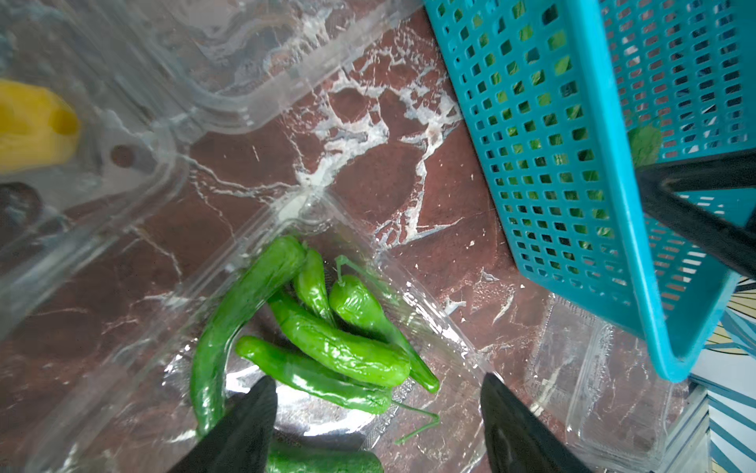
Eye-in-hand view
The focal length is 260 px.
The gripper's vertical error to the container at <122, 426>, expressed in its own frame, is 4.5 cm down.
